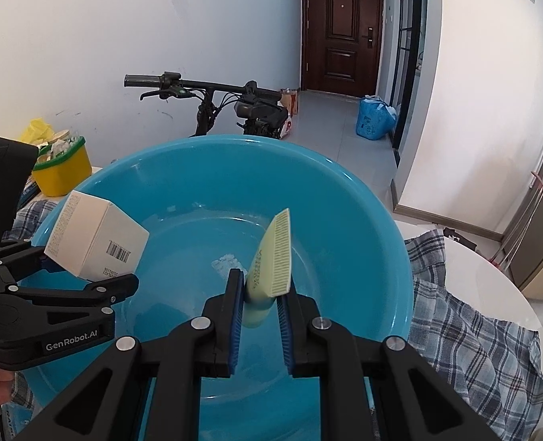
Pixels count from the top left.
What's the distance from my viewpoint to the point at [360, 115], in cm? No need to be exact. Looks like 225 centimeters.
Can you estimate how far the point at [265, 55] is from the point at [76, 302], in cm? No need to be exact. About 248 centimeters.
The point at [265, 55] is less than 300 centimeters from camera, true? Yes
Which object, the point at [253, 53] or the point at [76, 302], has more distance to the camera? The point at [253, 53] is deeper.
